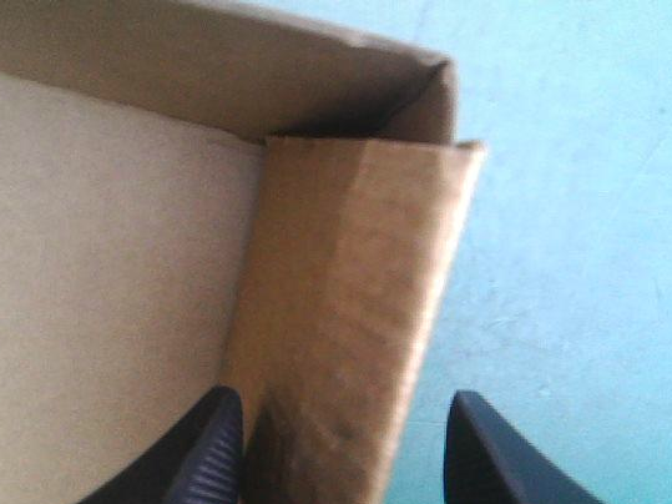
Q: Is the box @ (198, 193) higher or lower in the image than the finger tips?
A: Higher
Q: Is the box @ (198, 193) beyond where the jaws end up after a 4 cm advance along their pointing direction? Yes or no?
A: Yes
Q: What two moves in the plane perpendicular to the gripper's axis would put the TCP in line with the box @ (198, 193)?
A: 4.1 cm left, then 3.2 cm up
